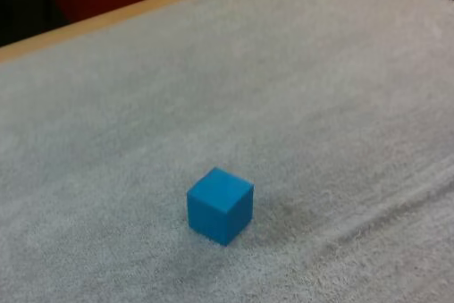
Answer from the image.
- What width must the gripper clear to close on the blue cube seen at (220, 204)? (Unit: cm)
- Around 5.4 centimetres
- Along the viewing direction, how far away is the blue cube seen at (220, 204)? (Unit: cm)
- Around 38.2 centimetres
